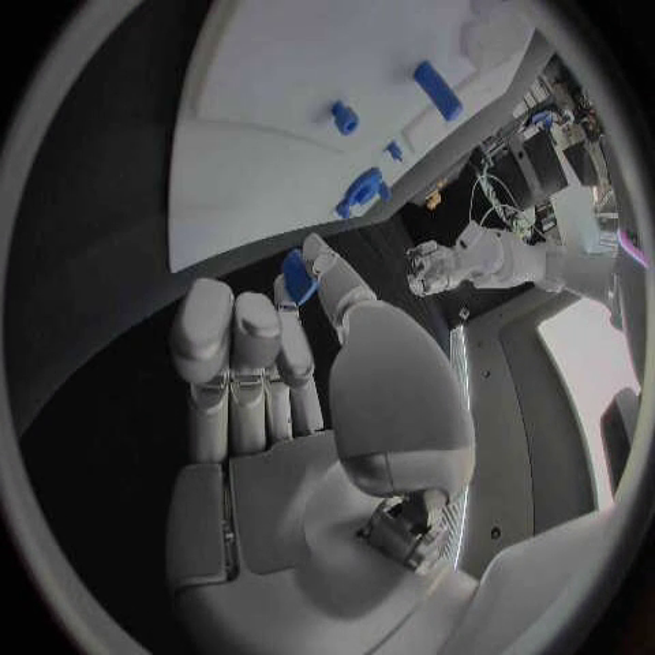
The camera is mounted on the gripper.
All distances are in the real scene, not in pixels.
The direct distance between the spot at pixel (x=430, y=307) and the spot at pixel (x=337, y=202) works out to 191.8 cm.
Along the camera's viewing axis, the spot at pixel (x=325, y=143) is 11.5 cm out.
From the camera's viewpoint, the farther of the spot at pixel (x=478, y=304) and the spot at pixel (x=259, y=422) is the spot at pixel (x=478, y=304).
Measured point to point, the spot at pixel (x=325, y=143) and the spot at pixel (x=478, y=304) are 292.8 cm apart.
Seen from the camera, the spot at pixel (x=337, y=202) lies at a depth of 24.7 cm.
